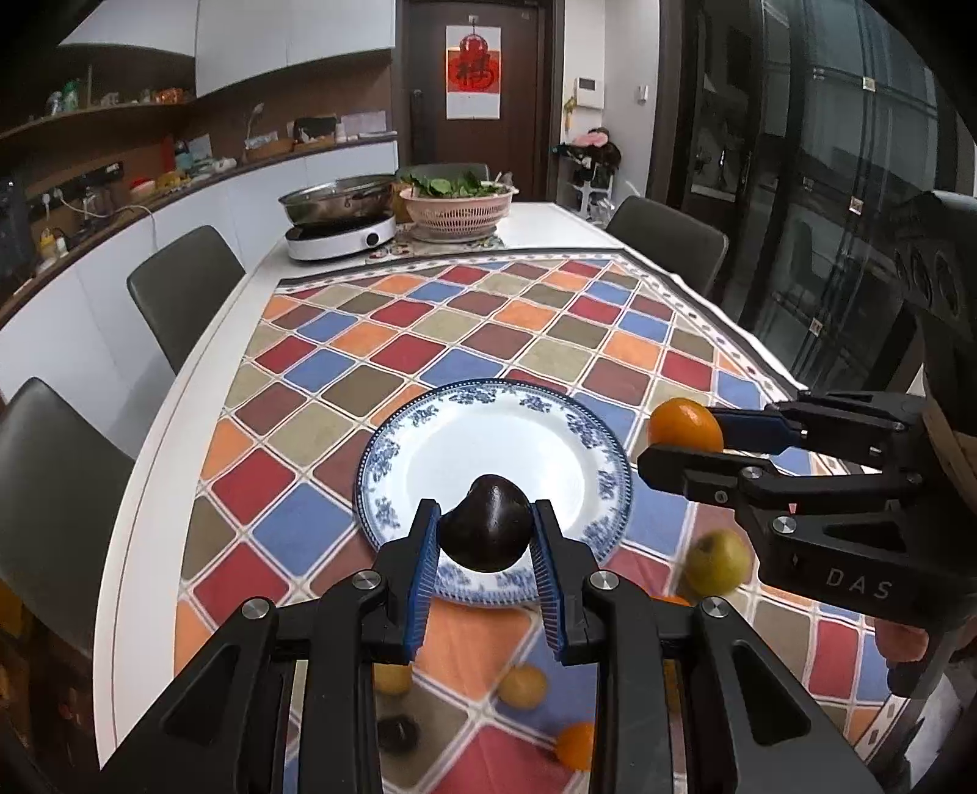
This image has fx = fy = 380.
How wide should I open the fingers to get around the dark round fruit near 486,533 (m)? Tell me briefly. It measures about 0.029 metres.
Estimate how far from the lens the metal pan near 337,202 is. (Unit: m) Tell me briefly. It's 0.589 metres away.
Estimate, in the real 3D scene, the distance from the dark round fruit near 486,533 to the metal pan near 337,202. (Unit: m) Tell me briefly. It comes to 0.710 metres.
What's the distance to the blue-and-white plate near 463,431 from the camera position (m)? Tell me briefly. I'd say 0.329 metres.
